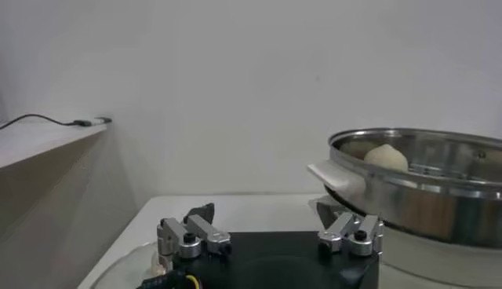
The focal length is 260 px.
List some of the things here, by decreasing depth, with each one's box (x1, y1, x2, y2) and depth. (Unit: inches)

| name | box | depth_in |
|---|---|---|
| black cable | [0, 114, 111, 130] | 23.8 |
| white shelf | [0, 123, 106, 167] | 18.8 |
| white steamed bun | [364, 144, 409, 171] | 18.3 |
| silver metal steamer pot | [308, 128, 502, 248] | 10.3 |

